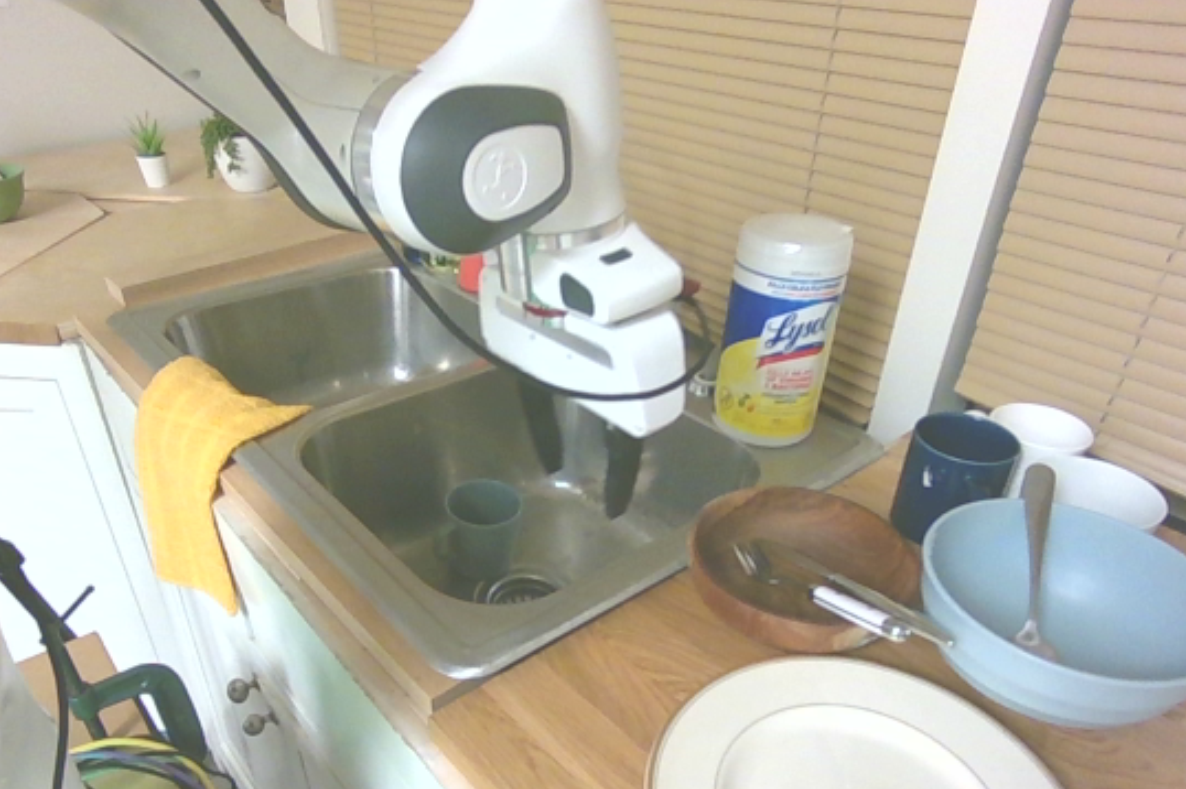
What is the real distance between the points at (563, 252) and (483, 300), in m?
0.142
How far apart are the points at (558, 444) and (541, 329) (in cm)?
12.1
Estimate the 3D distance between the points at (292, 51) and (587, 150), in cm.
17.3
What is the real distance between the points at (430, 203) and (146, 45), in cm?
15.4
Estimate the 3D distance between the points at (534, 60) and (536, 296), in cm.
13.8
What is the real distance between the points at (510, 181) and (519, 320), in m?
0.178
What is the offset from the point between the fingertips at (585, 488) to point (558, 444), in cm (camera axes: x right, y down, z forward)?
-2.0, -3.7, 1.8
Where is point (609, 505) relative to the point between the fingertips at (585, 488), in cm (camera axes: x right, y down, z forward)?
1.5, 1.5, -4.4
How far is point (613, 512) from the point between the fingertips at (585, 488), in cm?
4.9
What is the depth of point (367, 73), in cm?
48.5
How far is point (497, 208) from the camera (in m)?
0.460
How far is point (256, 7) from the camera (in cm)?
45.7
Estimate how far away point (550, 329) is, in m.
0.606
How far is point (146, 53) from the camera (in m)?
0.431
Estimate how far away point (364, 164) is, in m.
0.462
